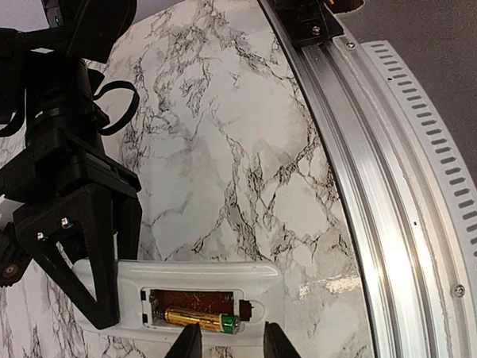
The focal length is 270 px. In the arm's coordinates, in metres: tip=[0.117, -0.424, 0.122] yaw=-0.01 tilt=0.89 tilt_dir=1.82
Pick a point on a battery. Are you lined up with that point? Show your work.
Battery: at (223, 323)
Going straight down, the gripper lands at: (255, 328)
Gap right in the picture ≈ -0.015 m
Gap up in the picture ≈ 0.004 m
Picture right, in the arm's axes = (cos(yaw), sin(yaw)) = (cos(-0.01), sin(-0.01)) = (1.000, -0.010)
Picture up, in the arm's axes = (-sin(yaw), cos(yaw)) = (0.010, 1.000)
Move = gap right · picture right + gap up · picture up = -0.015 · (1.000, -0.010) + 0.004 · (0.010, 1.000) = (-0.015, 0.004) m
Target = tip + move = (0.117, -0.424) + (-0.015, 0.004) = (0.102, -0.420) m
Distance to move = √((-0.015)² + 0.004²) = 0.016 m
Lined up (within 0.02 m)? 0.016 < 0.02, so yes
